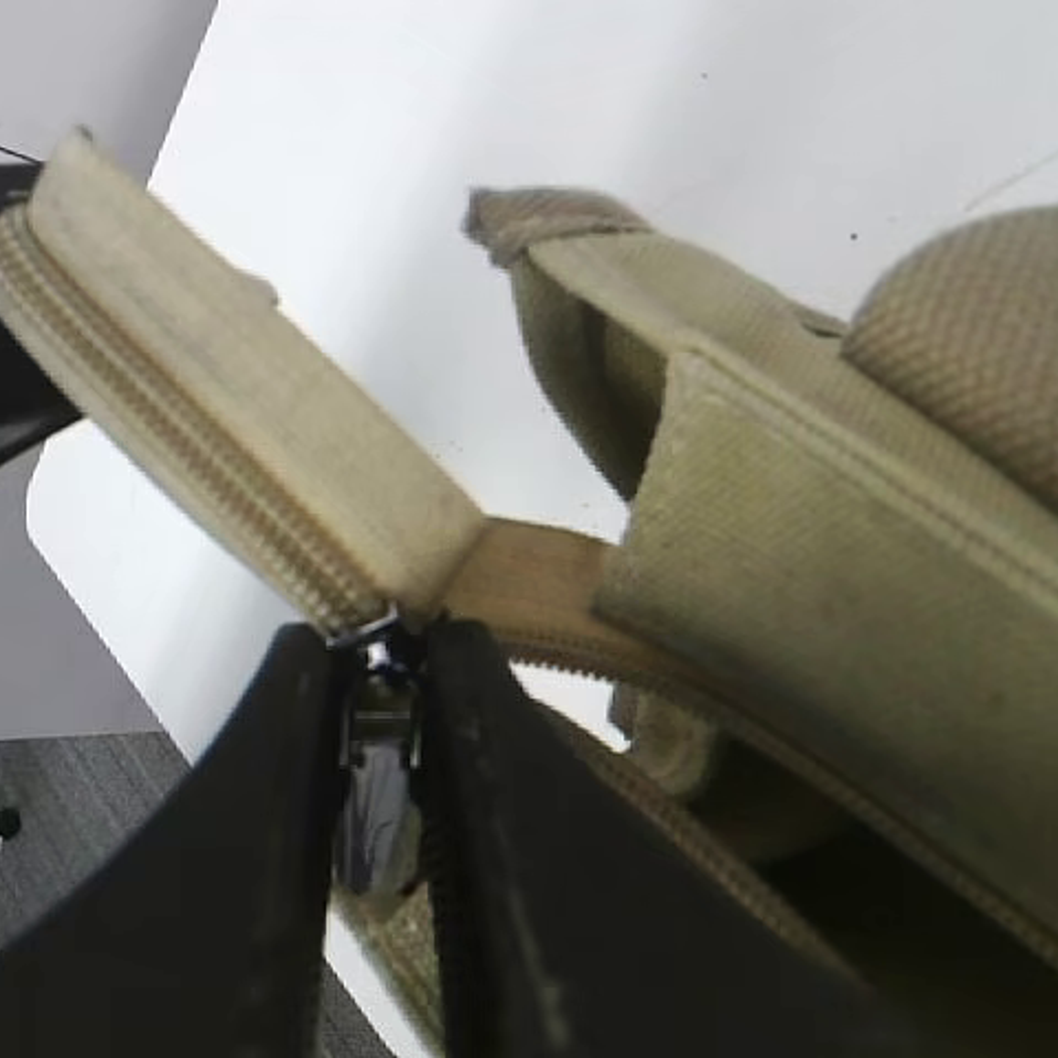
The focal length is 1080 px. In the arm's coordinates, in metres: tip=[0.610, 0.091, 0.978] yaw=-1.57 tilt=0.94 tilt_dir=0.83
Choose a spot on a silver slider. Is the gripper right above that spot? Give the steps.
Silver slider: at (382, 739)
Going straight down, the gripper lands at: (1020, 672)
Offset right in the image ≈ 0.012 m (measured in the arm's xy plane; from this camera angle, the point appears left of the landing spot)
Offset up in the image ≈ -0.001 m
Image right, in the arm's axes = (cos(yaw), sin(yaw)) = (cos(-1.57), sin(-1.57)) = (0.001, -1.000)
Image up, in the arm's axes = (-sin(yaw), cos(yaw)) = (1.000, 0.001)
Move = offset right × image right + offset up × image up = 0.012 × (0.001, -1.000) + (-0.001) × (1.000, 0.001) = (-0.001, -0.012) m
New position = tip + move = (0.610, 0.091) + (-0.001, -0.012) = (0.609, 0.079) m
Length of the move = √((-0.001)² + (-0.012)²) = 0.012 m
Lined up (within 0.02 m)? 0.012 < 0.02, so yes
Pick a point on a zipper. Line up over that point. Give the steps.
Zipper: at (219, 452)
Going straight down, the gripper lands at: (1020, 672)
Offset right in the image ≈ -0.002 m
Offset up in the image ≈ 0.028 m
Image right, in the arm's axes = (cos(yaw), sin(yaw)) = (cos(-1.57), sin(-1.57)) = (0.001, -1.000)
Image up, in the arm's axes = (-sin(yaw), cos(yaw)) = (1.000, 0.001)
Move = offset right × image right + offset up × image up = -0.002 × (0.001, -1.000) + 0.028 × (1.000, 0.001) = (0.028, 0.002) m
New position = tip + move = (0.610, 0.091) + (0.028, 0.002) = (0.638, 0.093) m
Length of the move = √(0.028² + 0.002²) = 0.028 m
Lined up before the move (within 0.02 m)? 0.028 ≥ 0.02, so no
